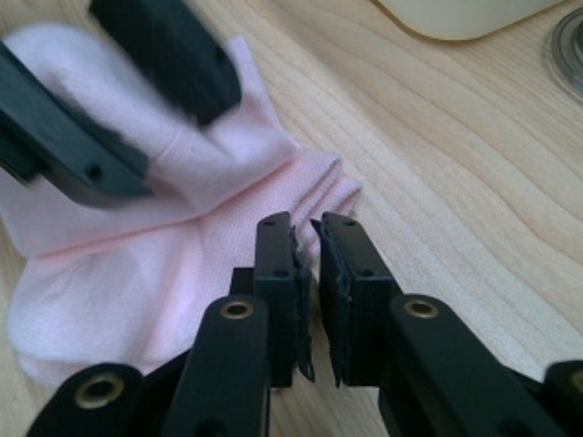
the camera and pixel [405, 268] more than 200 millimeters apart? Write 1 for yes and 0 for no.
0

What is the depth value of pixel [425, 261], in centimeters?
about 11.8 centimeters

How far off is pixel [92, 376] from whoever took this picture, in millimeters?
about 53 millimeters

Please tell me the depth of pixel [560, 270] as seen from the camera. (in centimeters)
about 11.7 centimeters

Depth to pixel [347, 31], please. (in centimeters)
about 16.6 centimeters

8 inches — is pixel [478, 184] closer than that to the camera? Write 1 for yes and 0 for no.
1

